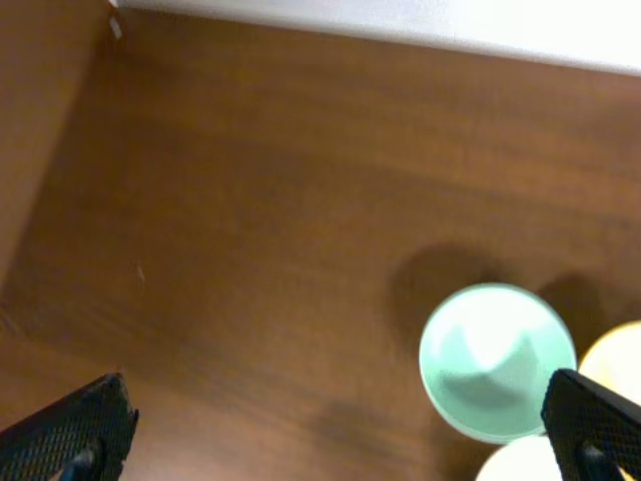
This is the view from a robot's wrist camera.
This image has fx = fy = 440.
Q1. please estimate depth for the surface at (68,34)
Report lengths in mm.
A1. About 530 mm.

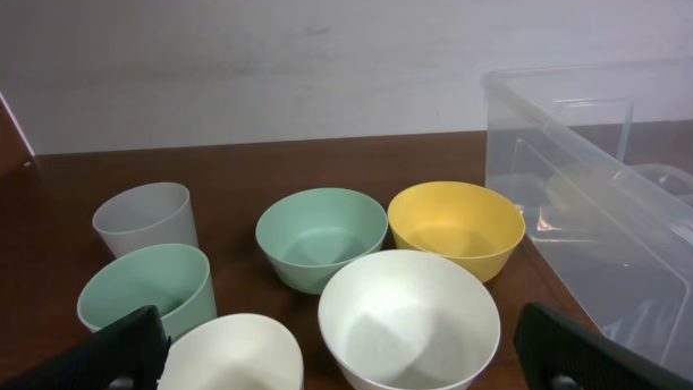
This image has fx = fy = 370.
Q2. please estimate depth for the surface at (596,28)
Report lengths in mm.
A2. About 528 mm.

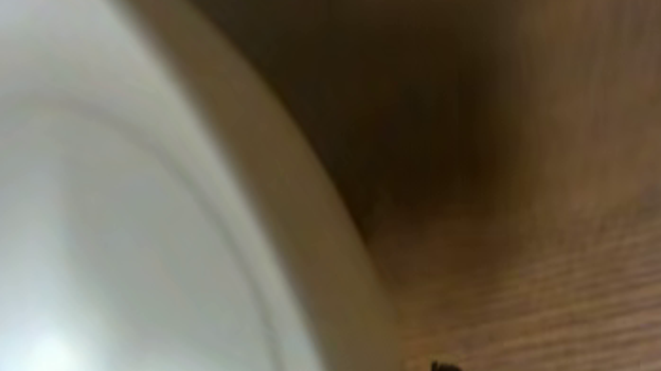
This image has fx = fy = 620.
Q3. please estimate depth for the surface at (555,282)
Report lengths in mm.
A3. About 137 mm.

